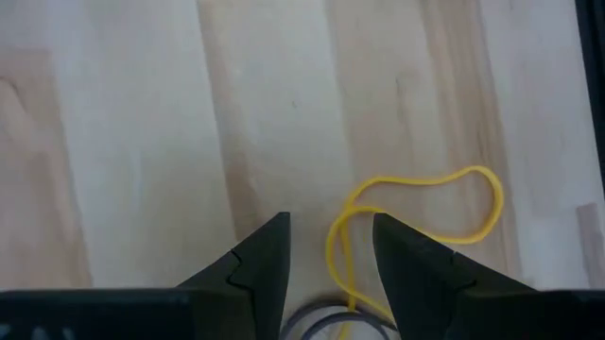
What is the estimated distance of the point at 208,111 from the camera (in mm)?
101

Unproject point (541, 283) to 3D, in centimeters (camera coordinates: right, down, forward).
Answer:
(11.3, 5.3, 14.4)

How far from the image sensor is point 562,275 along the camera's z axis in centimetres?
14.9

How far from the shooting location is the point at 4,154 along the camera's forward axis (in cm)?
8.5

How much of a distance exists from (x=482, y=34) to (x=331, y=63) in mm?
78

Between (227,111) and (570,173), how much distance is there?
6.64 inches

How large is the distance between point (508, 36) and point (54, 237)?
0.640 ft

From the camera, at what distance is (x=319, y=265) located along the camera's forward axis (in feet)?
0.365

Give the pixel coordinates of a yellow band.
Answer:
[415,212]

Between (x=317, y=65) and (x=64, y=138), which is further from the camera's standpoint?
(x=317, y=65)

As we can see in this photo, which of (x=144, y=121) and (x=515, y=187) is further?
(x=515, y=187)

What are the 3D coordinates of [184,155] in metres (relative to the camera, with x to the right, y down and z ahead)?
(-0.039, -0.006, 0.099)

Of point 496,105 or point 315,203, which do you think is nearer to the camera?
point 315,203

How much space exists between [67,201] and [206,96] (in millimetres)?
52

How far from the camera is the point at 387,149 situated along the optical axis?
121 mm

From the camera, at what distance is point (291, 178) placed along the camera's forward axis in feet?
0.358

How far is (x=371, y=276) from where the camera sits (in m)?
0.117

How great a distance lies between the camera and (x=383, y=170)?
0.395 ft
